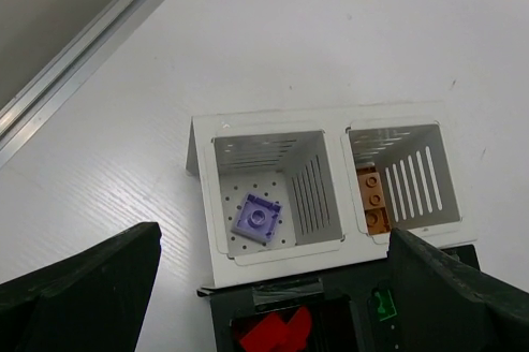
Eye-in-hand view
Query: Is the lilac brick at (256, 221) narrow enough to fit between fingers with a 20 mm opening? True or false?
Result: False
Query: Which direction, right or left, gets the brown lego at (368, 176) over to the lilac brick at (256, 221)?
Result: Left
